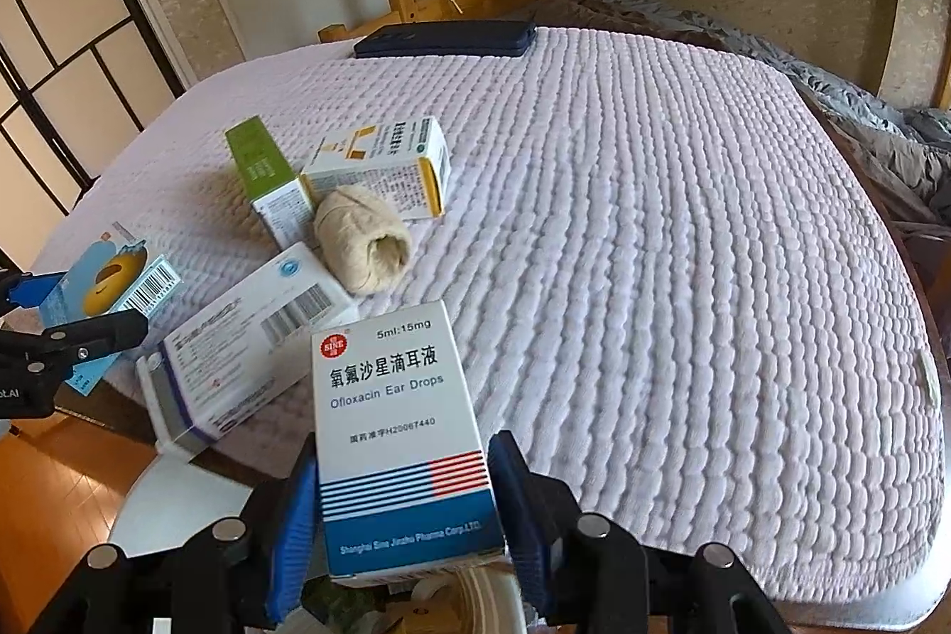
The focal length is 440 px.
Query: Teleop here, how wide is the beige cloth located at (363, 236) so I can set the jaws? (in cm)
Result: 3.6 cm.
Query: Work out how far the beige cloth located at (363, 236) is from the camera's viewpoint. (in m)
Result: 0.169 m.
